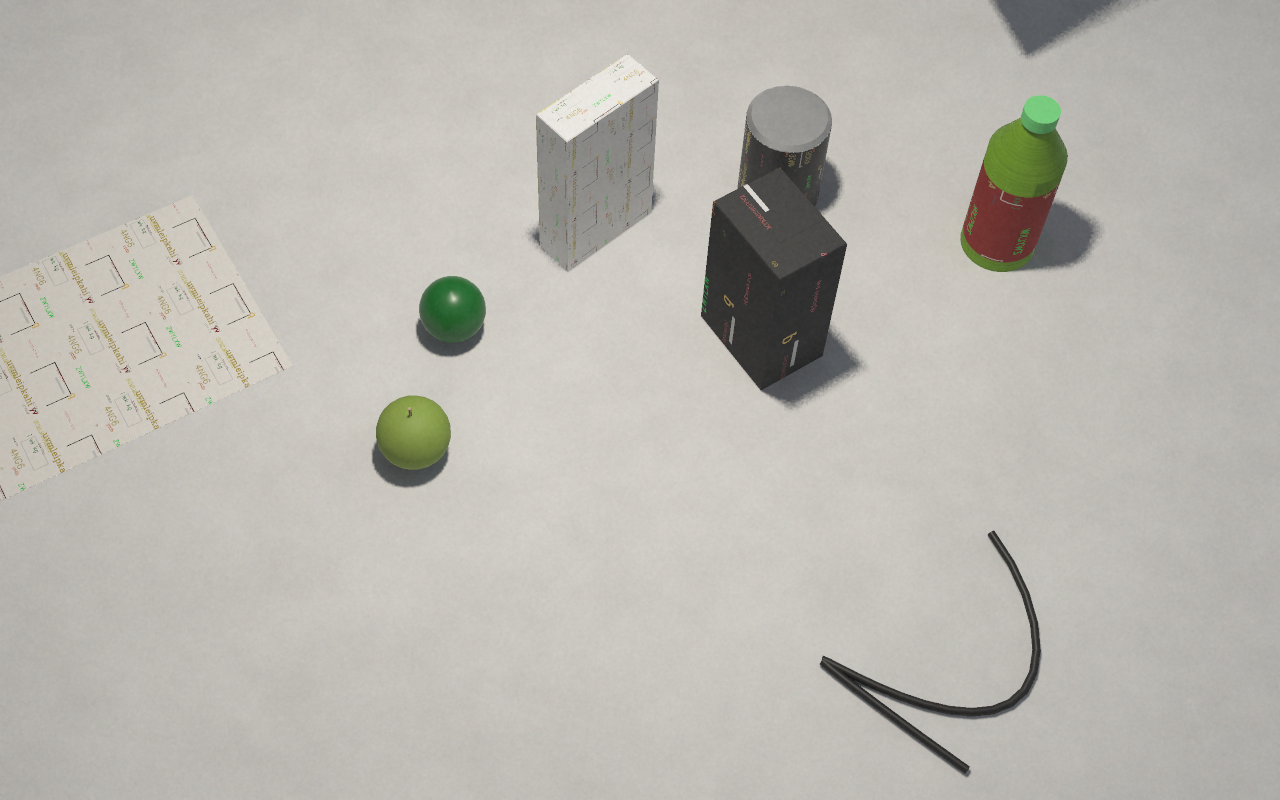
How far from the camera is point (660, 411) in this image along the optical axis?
1.49 m

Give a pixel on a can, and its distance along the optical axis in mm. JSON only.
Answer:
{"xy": [786, 138], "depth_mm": 1507}

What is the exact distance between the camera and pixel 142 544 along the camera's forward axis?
1413 mm

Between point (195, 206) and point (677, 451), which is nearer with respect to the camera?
point (677, 451)

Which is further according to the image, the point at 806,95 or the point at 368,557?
the point at 806,95

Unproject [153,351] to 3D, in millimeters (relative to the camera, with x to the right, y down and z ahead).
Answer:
(-415, -41, 1507)

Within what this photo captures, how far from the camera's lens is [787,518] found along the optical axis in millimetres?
1442

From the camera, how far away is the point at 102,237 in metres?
1.57

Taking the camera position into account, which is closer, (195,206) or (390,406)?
(390,406)

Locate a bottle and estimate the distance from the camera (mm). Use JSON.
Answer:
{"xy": [1015, 188], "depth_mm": 1477}

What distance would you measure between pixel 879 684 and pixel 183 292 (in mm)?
684

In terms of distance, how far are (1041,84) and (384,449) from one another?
2.404ft

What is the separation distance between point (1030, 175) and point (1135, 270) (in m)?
0.18

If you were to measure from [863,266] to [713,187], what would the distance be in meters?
0.16

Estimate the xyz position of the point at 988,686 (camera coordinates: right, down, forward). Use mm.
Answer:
(270, 222, 1372)

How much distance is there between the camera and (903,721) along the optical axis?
1.35m

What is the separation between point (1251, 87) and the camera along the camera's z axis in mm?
1698

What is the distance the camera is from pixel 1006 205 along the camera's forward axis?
149.9 centimetres

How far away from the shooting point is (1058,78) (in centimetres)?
169.7
